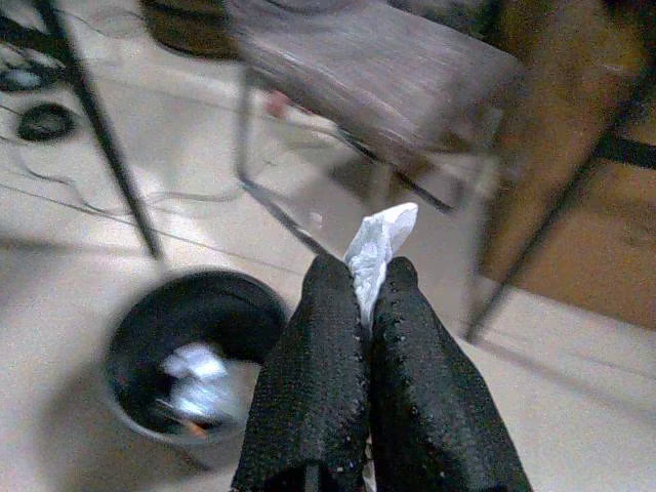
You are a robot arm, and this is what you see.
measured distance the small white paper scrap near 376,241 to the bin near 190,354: 25.8 inches
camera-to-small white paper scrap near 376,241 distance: 3.6 inches
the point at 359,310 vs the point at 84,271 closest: the point at 359,310
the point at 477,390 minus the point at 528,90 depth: -37.6 inches
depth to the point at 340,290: 3.0 inches
